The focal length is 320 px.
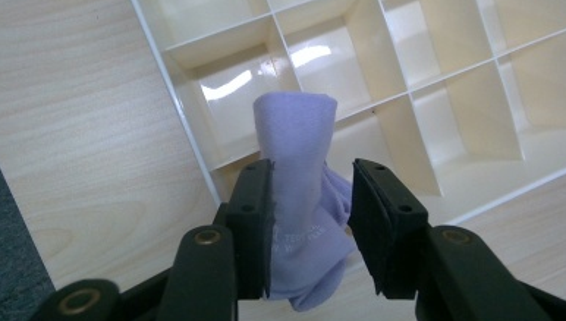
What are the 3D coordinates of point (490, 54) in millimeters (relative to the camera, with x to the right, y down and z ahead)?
(120, -61, 184)

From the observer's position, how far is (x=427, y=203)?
0.18 metres

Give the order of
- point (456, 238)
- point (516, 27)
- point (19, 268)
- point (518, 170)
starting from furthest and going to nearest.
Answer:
point (19, 268), point (516, 27), point (518, 170), point (456, 238)

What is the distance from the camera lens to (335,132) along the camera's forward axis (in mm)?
220

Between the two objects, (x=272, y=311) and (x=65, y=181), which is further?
(x=272, y=311)

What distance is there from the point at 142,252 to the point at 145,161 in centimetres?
6.0

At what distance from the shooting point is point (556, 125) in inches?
8.77

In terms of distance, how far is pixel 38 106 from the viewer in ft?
0.63

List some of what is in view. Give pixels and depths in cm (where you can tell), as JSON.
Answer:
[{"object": "cloth", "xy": [296, 137]}, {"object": "box wall", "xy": [167, 78], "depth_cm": 13.0}]

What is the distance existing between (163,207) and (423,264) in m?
0.17

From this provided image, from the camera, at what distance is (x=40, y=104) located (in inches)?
7.57

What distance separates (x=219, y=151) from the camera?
20.8cm

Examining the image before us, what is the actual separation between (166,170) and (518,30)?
26.1 centimetres

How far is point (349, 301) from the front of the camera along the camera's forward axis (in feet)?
0.77

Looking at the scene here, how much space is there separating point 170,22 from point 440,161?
20.8cm

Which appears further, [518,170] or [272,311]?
[272,311]

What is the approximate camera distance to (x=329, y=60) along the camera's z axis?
0.710 feet

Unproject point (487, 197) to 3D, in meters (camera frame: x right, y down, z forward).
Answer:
(0.105, 0.019, 0.163)
